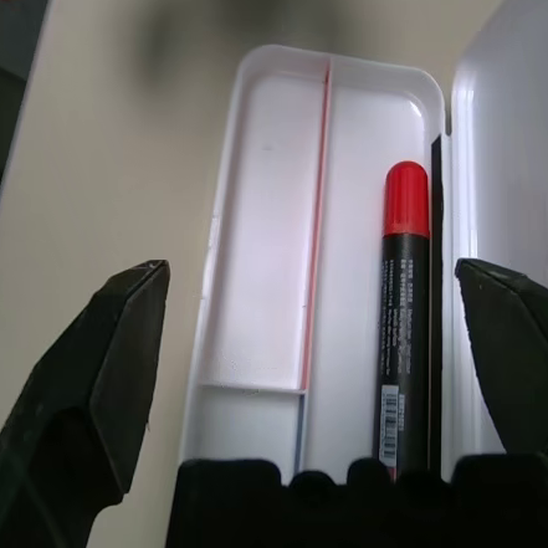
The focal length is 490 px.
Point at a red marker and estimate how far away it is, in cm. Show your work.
Position in the image: (401, 389)
Endpoints: (380, 319), (427, 320)
Apparent size = √((427 - 380)² + (320 - 319)²) = 47 px
Real size ≈ 1.6 cm
Distance from the camera = focal length · real size / apparent size = 490 · 1.6 / 47 = 16.7 cm
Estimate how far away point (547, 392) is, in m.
0.080
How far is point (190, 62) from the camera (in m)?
0.210
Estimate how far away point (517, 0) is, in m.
0.163
